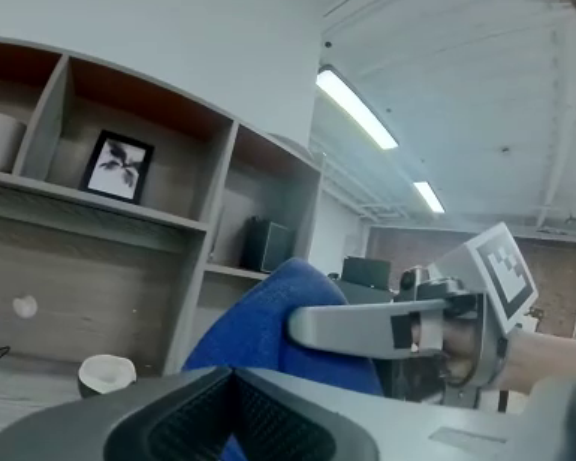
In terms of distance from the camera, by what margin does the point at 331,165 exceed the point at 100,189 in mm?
3944
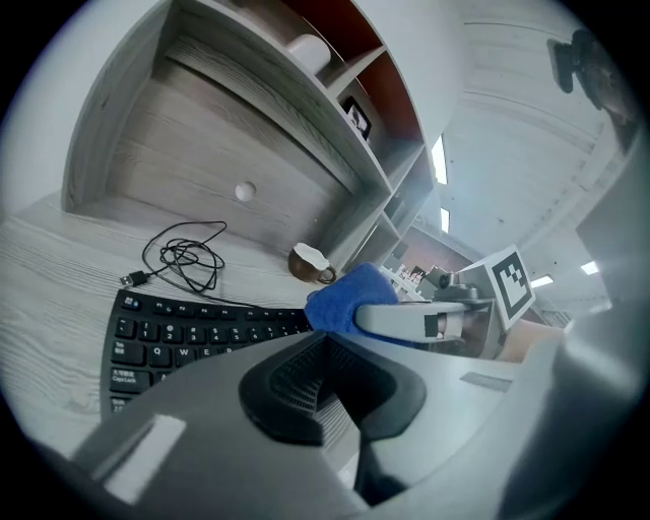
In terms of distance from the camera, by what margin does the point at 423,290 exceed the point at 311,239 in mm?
1586
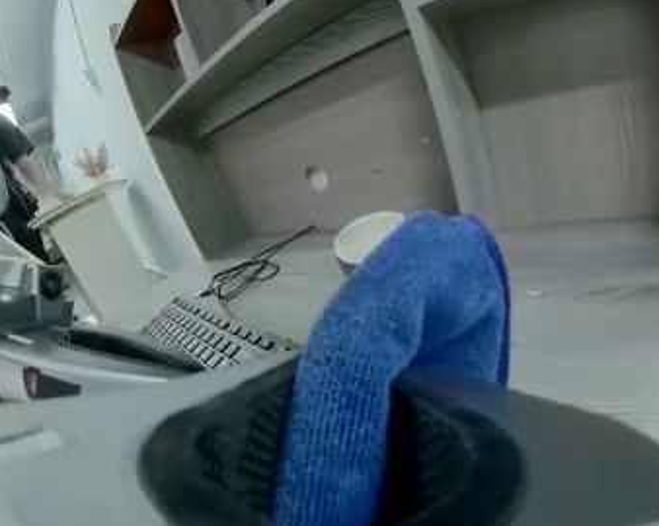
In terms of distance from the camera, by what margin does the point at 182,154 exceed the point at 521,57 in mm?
397
